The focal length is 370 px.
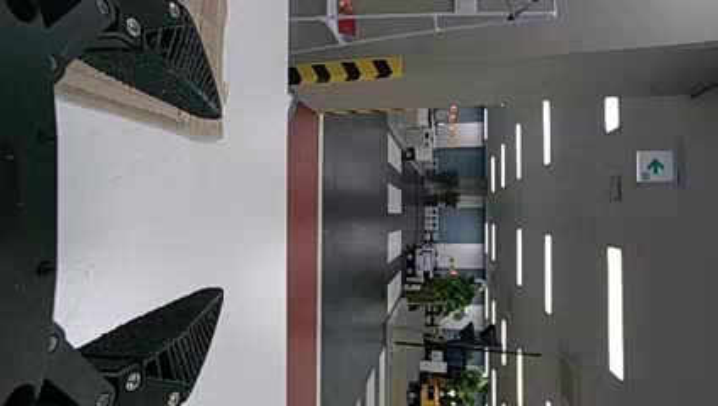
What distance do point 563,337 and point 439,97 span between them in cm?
435.6

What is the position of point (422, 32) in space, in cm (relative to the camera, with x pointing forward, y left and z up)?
(202.2, -32.0, 93.1)

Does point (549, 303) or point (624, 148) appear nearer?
point (624, 148)

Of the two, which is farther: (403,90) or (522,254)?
(522,254)

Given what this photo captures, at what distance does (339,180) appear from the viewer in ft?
12.486

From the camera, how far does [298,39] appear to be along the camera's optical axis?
2276mm

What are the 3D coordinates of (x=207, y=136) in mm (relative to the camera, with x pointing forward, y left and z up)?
(392, 168, 70)

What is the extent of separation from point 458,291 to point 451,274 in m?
0.625

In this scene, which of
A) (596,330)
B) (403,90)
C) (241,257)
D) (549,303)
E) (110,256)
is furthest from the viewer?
(549,303)

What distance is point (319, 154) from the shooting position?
3248 millimetres

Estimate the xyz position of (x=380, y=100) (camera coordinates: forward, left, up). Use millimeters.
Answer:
(2705, -115, 742)

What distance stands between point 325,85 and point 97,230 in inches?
90.52

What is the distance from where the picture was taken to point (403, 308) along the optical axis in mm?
8193

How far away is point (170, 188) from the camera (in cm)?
34.2

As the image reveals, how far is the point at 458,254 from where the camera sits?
370.71 inches

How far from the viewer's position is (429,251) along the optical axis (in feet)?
31.065

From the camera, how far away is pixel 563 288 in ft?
17.320

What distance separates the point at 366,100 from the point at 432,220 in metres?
7.206

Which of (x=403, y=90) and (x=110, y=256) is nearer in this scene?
(x=110, y=256)

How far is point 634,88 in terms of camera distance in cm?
238.5

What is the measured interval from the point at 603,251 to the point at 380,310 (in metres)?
3.237

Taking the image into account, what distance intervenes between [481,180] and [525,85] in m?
7.154

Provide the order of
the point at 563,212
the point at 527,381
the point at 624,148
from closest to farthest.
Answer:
the point at 624,148 < the point at 563,212 < the point at 527,381
